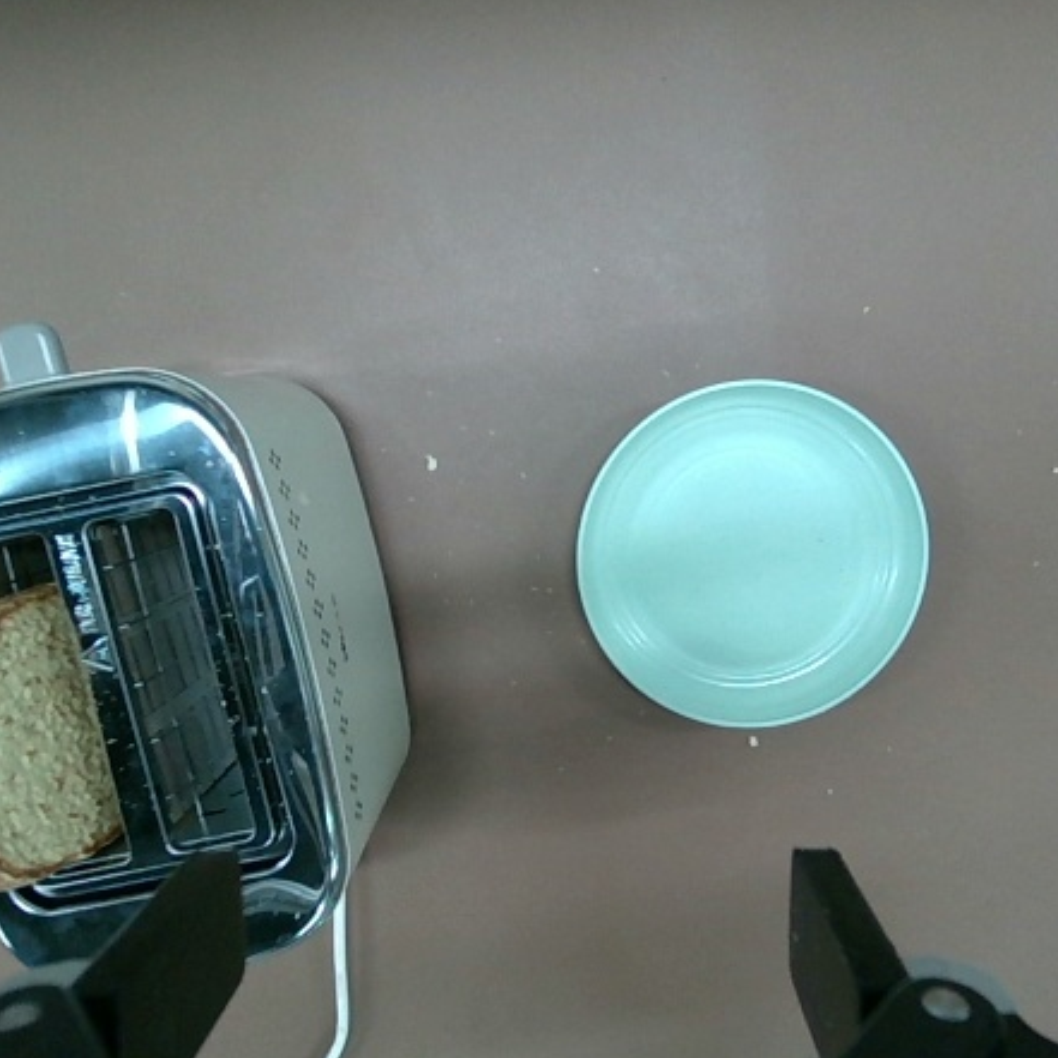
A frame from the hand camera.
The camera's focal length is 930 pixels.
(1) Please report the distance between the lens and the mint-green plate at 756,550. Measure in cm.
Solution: 54.2 cm
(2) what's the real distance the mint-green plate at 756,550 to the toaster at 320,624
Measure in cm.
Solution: 26.0 cm
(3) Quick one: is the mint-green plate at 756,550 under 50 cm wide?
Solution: yes
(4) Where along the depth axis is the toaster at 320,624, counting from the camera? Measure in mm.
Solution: 397 mm
